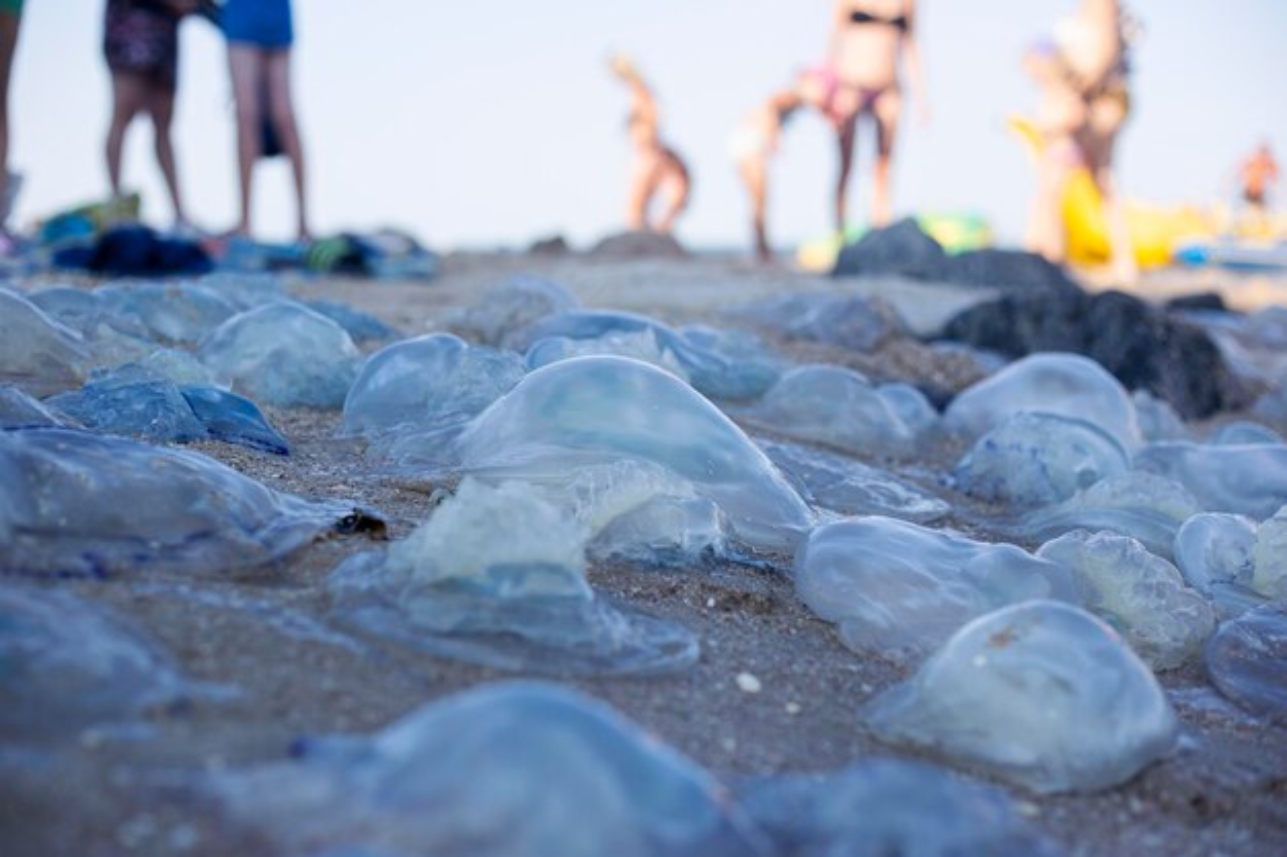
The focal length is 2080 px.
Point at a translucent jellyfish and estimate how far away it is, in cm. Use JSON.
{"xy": [504, 590], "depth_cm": 146.0}
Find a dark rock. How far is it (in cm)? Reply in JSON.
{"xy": [1111, 344], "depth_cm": 230.2}
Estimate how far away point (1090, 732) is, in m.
1.452
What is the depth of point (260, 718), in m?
1.383
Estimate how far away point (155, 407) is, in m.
1.642
